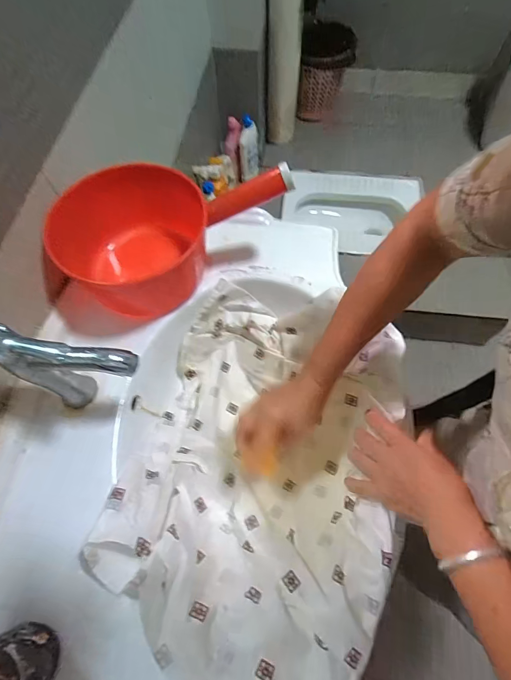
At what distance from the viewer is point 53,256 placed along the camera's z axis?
0.47 m

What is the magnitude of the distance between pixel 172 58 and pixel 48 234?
3.183 feet

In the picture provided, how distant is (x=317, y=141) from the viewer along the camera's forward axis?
1.57 meters

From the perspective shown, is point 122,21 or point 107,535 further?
point 122,21

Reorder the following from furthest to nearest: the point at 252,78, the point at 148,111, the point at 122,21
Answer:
the point at 148,111, the point at 252,78, the point at 122,21

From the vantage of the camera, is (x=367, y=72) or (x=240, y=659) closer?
(x=240, y=659)

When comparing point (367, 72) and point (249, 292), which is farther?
point (367, 72)

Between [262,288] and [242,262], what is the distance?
4.8cm

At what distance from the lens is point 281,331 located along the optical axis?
556mm

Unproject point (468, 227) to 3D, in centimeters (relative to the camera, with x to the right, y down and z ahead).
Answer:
(16.7, -8.8, 27.8)

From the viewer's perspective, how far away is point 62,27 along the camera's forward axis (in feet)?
3.23

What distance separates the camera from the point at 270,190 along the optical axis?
1.397ft

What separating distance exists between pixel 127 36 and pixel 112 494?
1256mm

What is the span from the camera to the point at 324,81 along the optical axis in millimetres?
1345

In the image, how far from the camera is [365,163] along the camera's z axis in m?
1.76

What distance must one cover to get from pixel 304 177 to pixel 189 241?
90.8 centimetres

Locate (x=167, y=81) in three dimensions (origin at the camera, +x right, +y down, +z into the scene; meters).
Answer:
(-0.294, -0.860, 1.178)

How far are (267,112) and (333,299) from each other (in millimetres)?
1151

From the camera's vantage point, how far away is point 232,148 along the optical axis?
1.22 m

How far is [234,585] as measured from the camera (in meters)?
0.38

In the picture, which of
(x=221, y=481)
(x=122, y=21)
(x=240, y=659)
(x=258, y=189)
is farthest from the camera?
(x=122, y=21)

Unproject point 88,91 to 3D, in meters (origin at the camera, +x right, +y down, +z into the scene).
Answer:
(-0.567, -0.844, 1.201)

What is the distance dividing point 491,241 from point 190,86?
1274mm
